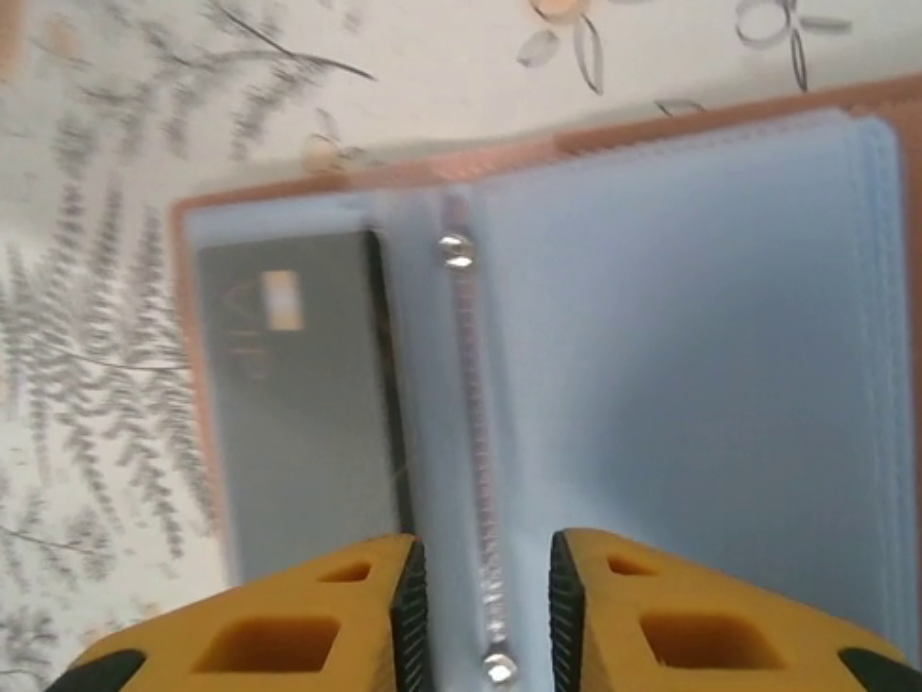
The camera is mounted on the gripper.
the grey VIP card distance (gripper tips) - 60 mm.
